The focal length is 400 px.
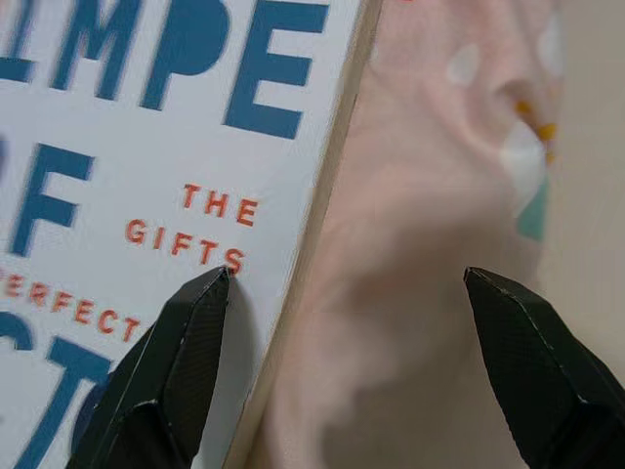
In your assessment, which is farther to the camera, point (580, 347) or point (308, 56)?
point (308, 56)

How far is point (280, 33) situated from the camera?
4.46 inches

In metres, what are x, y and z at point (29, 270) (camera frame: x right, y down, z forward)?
(-0.090, 0.013, 0.125)

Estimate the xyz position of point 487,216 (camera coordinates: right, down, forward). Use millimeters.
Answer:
(51, -4, 115)

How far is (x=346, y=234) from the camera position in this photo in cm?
12.3

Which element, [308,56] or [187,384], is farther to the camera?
[308,56]

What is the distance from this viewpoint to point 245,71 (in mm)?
114

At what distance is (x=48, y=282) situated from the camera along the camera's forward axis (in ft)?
0.40

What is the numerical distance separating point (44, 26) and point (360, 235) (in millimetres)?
126

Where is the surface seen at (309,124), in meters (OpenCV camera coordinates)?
(-0.001, -0.029, 0.109)

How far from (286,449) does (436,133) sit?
104mm

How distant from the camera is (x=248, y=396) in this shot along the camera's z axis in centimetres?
10.5

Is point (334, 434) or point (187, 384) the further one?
point (334, 434)

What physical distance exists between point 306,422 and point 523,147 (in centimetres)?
10.6

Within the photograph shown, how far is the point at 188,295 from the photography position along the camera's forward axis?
0.09 meters

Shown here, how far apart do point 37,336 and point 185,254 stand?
5.5cm

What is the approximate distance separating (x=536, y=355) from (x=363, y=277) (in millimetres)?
50

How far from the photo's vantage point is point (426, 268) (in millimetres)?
111

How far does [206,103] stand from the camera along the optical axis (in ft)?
0.38

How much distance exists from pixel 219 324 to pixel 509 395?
68 mm

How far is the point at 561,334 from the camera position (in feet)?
0.25
